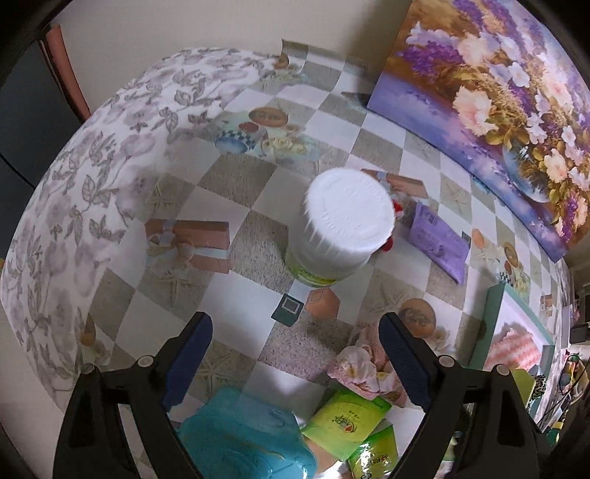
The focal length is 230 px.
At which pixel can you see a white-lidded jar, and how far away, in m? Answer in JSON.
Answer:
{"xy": [345, 225], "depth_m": 0.108}

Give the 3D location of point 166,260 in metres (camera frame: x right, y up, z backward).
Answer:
(-0.122, -0.007, -0.192)

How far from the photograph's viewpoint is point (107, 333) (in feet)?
0.53

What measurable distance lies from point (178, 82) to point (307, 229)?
0.40 m

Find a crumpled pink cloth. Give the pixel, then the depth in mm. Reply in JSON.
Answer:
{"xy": [363, 367], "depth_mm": 142}

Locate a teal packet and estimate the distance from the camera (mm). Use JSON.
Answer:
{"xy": [243, 439], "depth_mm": 86}

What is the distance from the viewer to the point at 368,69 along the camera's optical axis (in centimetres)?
26.7

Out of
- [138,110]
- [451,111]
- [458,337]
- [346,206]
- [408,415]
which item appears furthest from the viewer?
[138,110]

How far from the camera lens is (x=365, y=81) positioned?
287mm

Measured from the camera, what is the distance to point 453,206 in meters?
0.25

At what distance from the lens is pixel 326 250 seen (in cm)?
11.3

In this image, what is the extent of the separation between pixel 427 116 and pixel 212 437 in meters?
0.42

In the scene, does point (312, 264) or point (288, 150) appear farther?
point (288, 150)

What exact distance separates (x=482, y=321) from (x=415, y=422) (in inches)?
5.94

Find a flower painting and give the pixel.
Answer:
[490, 92]

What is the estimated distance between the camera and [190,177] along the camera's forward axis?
0.22 metres

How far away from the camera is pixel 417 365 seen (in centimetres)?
7.0

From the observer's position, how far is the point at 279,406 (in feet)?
0.55

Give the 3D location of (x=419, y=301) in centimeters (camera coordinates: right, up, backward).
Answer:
(13.1, -5.1, -20.7)

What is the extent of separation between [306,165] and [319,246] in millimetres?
157
